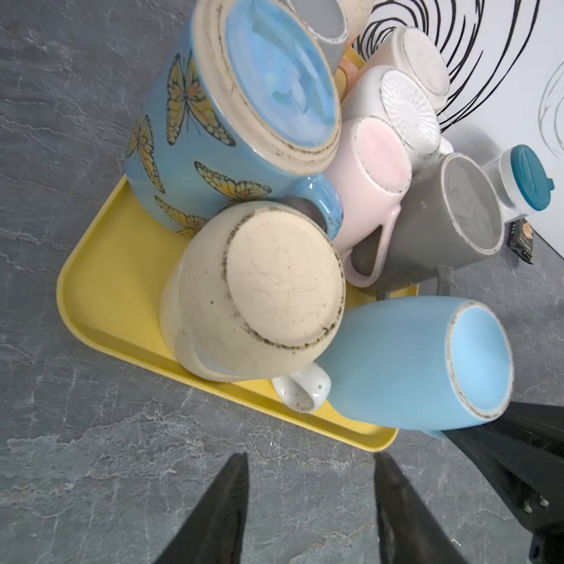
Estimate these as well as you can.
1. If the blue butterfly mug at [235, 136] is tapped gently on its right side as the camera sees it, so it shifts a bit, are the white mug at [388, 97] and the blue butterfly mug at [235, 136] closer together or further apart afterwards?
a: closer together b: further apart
b
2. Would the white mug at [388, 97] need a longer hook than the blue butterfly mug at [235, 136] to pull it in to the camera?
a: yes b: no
a
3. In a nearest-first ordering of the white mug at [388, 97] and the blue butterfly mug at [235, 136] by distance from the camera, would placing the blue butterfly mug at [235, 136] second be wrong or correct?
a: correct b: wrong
b
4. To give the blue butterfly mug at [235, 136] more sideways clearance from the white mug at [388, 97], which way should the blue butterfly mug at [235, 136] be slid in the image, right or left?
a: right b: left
b
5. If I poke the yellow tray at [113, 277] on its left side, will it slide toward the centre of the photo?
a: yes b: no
a
